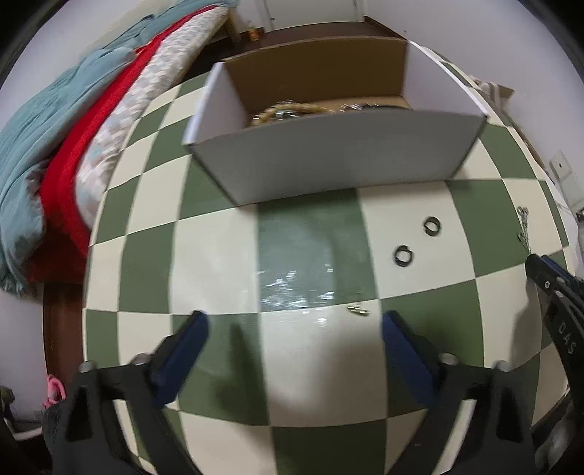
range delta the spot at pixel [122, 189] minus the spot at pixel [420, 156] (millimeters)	93
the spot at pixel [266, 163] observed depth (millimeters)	121
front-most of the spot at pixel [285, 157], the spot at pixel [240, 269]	spot at pixel [285, 157]
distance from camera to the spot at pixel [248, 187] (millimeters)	142
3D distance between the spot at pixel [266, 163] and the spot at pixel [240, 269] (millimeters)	71
